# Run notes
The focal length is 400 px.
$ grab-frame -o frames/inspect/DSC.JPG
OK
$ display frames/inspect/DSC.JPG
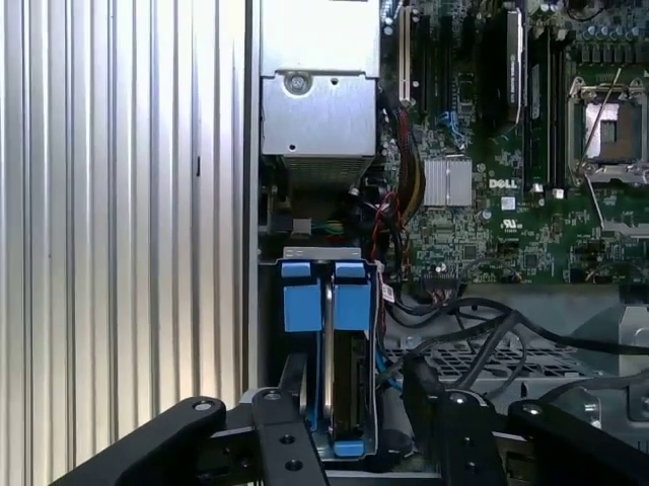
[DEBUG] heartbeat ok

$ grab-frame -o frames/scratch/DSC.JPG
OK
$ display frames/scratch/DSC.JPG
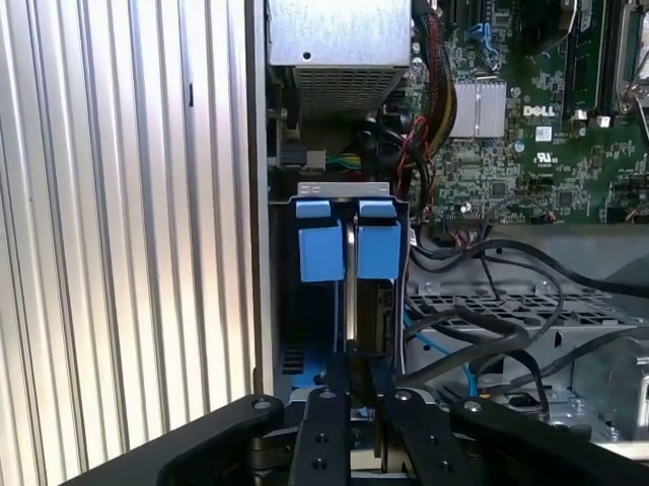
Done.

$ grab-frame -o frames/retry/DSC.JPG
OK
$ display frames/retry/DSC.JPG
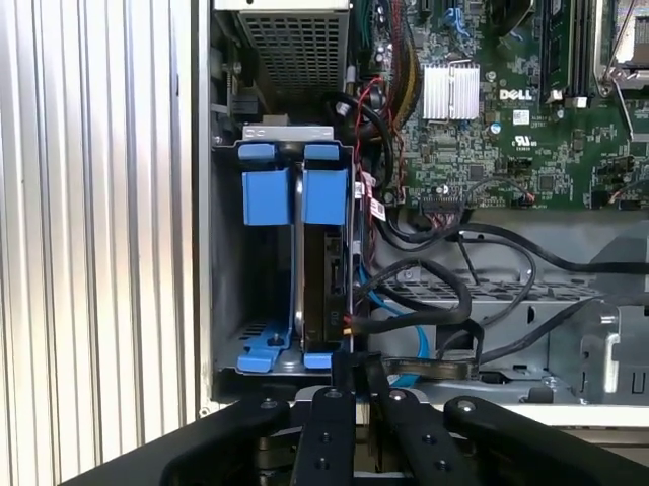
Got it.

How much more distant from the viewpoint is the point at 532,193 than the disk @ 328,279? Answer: 126 mm
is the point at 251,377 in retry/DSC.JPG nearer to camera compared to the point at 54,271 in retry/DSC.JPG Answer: Yes
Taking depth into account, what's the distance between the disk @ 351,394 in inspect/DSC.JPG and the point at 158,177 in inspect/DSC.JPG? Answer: 272 mm
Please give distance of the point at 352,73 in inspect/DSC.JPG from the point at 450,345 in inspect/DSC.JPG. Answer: 261 mm
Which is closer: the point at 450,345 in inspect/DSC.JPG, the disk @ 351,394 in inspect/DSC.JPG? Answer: The disk @ 351,394 in inspect/DSC.JPG
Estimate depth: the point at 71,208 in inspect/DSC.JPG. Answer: 374 mm
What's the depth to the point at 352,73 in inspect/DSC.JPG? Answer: 218 mm
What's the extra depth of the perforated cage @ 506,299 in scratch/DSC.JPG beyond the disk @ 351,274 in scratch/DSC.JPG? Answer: 129 mm
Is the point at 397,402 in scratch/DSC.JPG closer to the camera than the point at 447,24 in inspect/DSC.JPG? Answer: Yes
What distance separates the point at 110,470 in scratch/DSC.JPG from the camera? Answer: 78 mm
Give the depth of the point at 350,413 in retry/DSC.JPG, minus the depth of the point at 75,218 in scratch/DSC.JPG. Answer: -236 mm
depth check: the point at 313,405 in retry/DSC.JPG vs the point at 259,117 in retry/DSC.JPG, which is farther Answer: The point at 259,117 in retry/DSC.JPG
